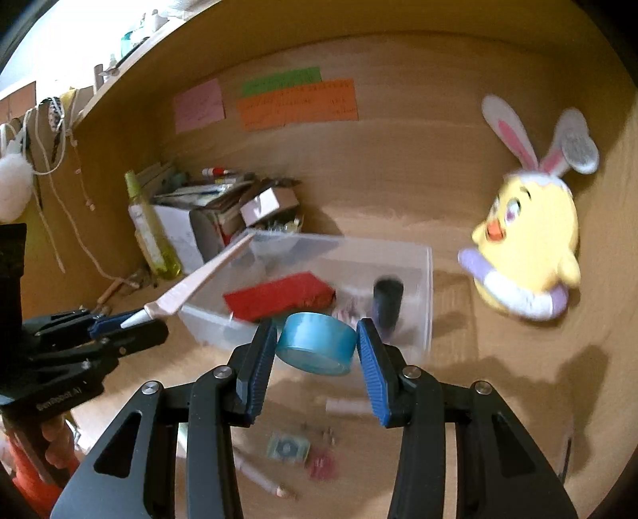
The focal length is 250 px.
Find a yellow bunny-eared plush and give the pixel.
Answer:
(526, 248)

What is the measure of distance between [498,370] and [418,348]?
0.418 feet

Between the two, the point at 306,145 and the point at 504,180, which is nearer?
the point at 504,180

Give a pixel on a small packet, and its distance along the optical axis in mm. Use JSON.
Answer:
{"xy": [287, 447], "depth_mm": 166}

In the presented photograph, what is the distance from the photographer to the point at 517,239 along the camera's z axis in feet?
0.625

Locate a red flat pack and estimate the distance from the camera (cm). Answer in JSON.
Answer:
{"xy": [275, 300], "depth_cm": 27.4}

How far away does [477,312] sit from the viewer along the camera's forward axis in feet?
0.863

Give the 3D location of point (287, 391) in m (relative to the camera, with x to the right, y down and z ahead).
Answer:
(-0.027, 0.128, 0.224)

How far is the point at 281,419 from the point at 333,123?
38.2cm

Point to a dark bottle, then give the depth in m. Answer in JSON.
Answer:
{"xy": [387, 300], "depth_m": 0.194}

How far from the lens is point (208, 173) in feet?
1.449

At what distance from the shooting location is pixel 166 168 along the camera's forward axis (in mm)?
450

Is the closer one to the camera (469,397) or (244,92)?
(469,397)

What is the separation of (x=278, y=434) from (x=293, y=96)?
43.6 centimetres

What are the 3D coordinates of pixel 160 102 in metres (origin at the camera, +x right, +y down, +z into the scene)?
(-0.347, -0.366, 0.382)

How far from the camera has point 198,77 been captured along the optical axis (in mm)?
329

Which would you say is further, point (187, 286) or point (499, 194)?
point (499, 194)

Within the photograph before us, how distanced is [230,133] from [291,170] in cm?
14.0

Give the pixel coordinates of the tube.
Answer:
[199, 280]

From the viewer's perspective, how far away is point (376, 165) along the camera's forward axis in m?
0.340

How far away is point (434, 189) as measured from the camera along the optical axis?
32.4 cm

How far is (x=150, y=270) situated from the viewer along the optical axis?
1.437 feet
